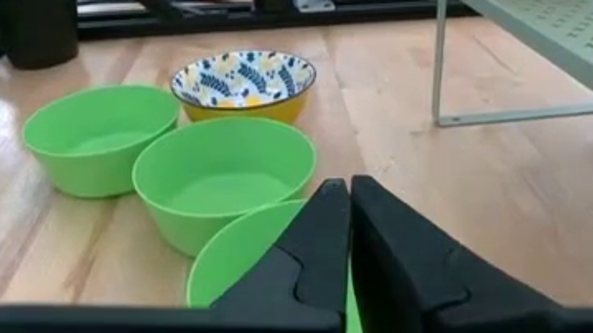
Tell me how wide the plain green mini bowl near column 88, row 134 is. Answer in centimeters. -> About 9.6cm
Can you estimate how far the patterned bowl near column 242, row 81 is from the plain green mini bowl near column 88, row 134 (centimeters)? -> About 14.5cm
